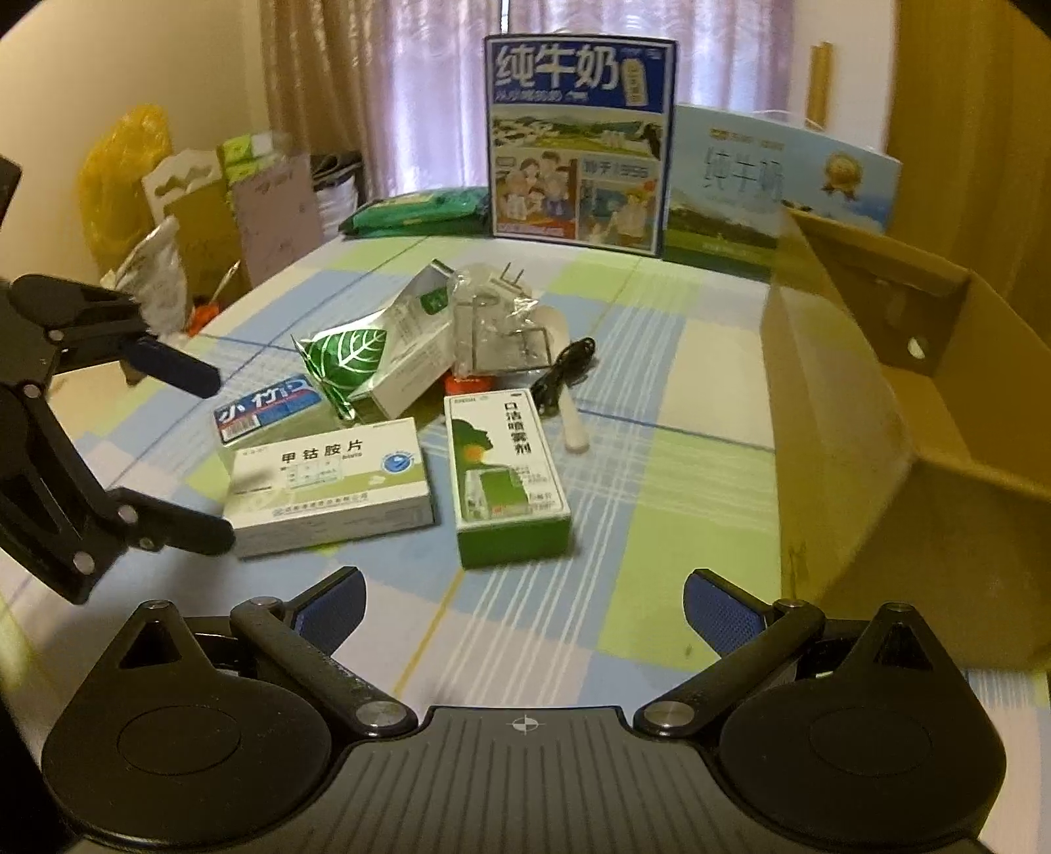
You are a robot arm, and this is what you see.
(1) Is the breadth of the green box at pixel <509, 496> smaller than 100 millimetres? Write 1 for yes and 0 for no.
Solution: 1
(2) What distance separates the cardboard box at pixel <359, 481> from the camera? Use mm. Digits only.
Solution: 260
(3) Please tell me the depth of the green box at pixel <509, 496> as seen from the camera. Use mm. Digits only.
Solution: 245
